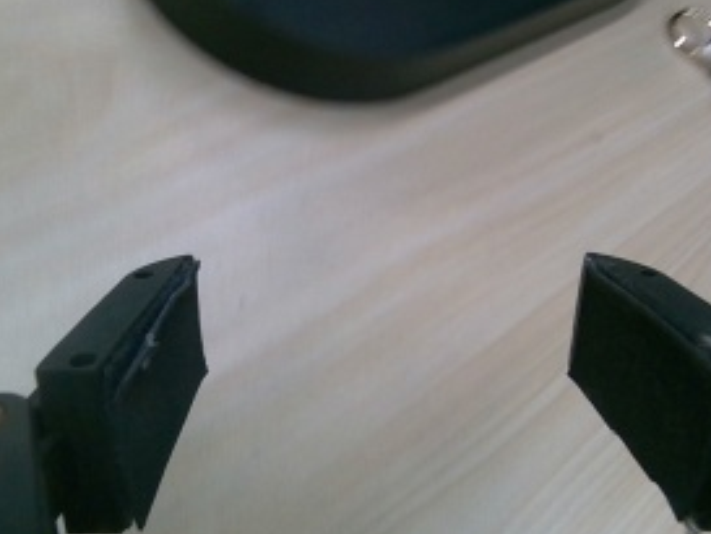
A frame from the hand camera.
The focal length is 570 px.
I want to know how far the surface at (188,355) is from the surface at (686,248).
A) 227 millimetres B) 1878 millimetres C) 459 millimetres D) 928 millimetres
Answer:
A
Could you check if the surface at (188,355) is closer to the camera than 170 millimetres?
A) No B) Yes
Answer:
B
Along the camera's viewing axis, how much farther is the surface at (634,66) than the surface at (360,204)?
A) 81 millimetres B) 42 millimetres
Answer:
A
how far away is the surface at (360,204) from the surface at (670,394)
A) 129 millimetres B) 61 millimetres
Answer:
A
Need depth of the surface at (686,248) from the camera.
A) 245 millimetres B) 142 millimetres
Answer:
A
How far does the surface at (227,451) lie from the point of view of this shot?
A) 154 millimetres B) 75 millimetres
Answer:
A
